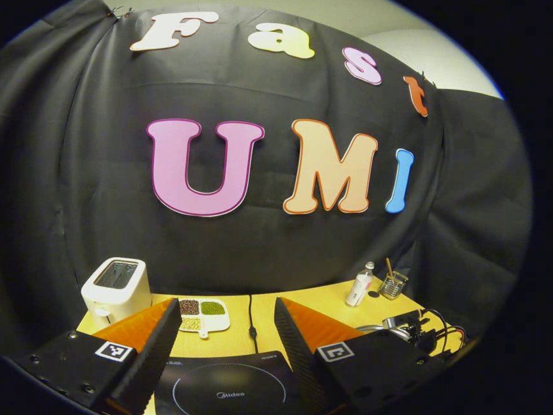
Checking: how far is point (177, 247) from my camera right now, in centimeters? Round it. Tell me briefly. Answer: The camera is separated from point (177, 247) by 52cm.
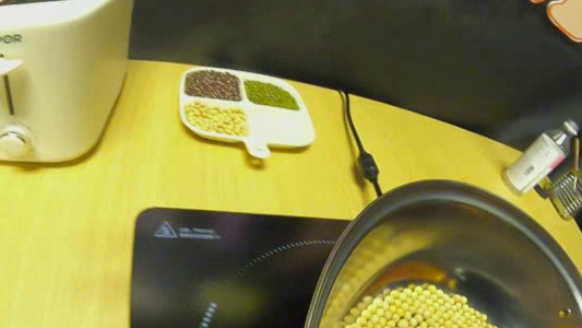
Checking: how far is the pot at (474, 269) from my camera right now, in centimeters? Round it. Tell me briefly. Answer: The camera is separated from the pot at (474, 269) by 23cm.
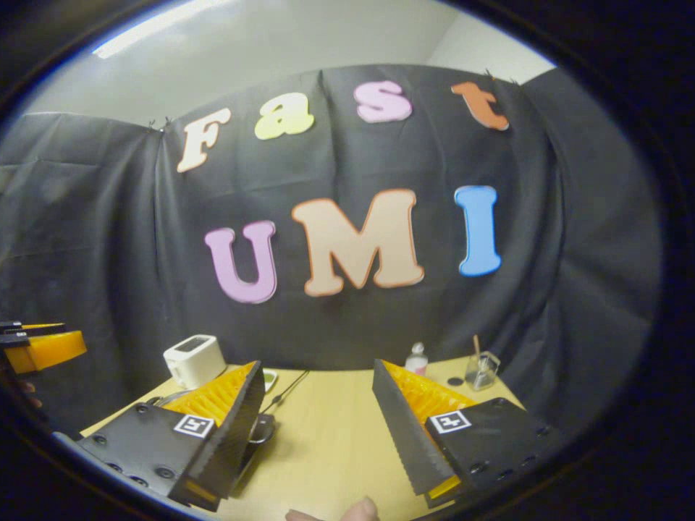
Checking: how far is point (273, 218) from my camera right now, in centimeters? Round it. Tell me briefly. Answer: The camera is separated from point (273, 218) by 68cm.
